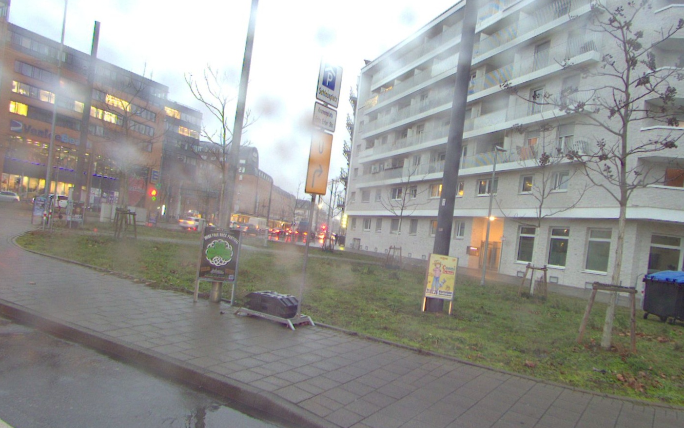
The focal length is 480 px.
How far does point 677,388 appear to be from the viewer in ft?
19.3

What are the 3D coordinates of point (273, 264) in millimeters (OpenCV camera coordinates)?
(-2379, 1715, 16837)

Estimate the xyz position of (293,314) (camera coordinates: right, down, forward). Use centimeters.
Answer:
(-74, 148, 733)

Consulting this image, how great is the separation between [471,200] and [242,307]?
99.5 ft

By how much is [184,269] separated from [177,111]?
26.2 ft

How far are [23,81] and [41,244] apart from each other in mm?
82897

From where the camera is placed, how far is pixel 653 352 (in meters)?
7.62

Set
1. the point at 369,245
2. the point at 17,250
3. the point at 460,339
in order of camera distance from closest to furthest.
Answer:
1. the point at 460,339
2. the point at 17,250
3. the point at 369,245

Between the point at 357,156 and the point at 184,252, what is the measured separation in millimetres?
42183

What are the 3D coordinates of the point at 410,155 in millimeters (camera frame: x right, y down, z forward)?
(6581, -5358, 46075)

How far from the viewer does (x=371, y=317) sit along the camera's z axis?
28.4 feet

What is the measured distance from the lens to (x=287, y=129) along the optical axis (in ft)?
23.0

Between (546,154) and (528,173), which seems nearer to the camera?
(546,154)

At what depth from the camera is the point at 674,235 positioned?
23705 mm

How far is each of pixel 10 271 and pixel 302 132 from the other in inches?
252

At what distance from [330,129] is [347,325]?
3.01 metres

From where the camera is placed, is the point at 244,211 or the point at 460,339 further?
the point at 460,339

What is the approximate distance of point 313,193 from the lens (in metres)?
7.12

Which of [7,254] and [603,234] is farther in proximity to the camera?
[603,234]

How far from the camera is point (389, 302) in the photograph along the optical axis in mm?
10873

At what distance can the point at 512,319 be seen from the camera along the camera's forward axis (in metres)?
10.3

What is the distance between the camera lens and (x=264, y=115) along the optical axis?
6978mm

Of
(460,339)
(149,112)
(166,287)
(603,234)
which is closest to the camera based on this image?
(460,339)
